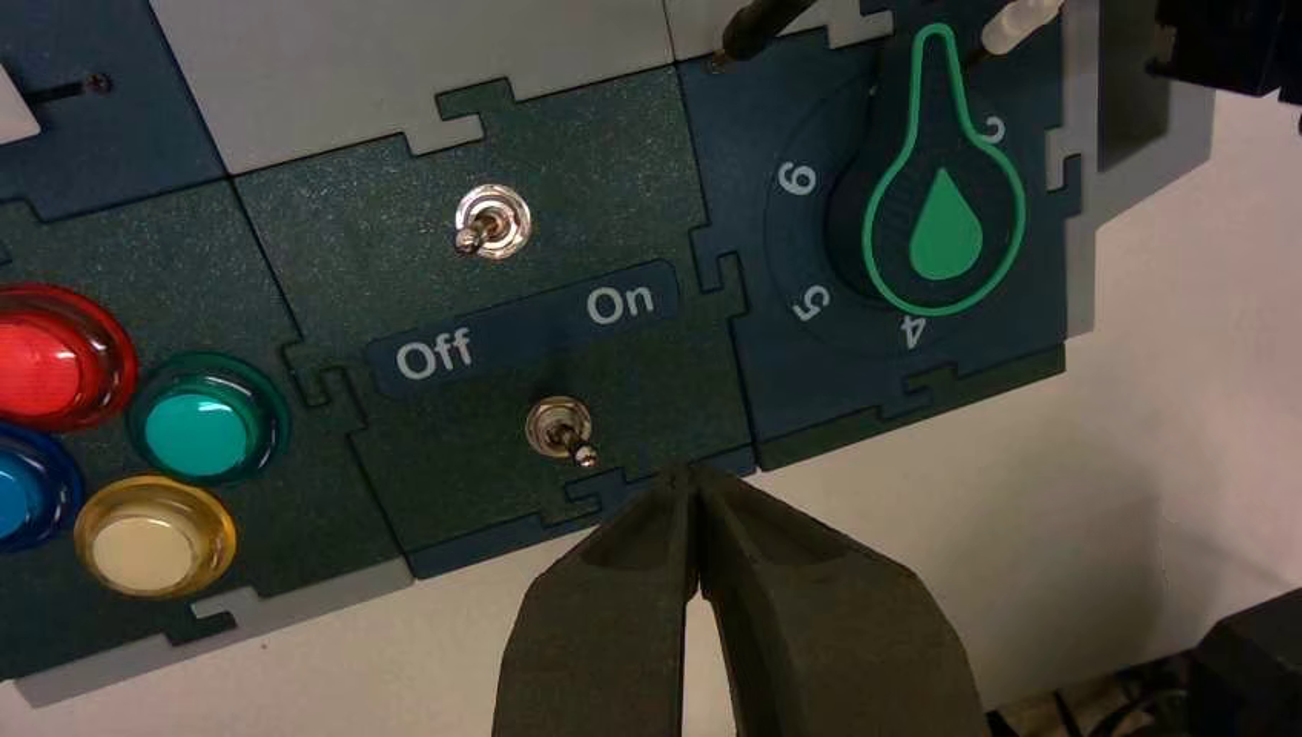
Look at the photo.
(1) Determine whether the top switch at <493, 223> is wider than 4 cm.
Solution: no
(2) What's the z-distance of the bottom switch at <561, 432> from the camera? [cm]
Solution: It's roughly 17 cm from the lens.
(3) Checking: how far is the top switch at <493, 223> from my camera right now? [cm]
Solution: 15 cm or so.
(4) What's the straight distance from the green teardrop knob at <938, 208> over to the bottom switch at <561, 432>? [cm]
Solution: Approximately 10 cm.
